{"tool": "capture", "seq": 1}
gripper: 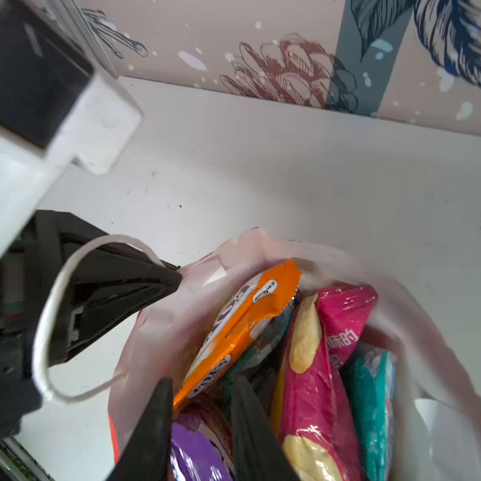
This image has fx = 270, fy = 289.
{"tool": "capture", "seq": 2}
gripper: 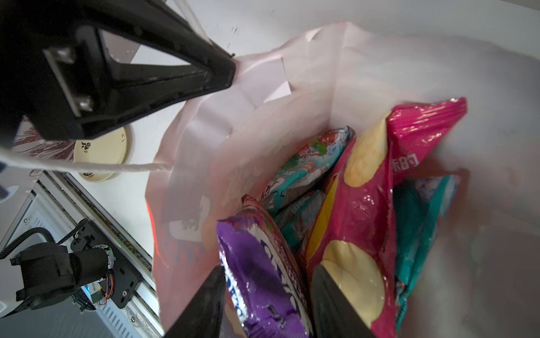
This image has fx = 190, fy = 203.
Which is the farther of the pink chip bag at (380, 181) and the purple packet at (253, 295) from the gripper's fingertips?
The pink chip bag
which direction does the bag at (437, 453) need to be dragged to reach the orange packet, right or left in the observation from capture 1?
Left
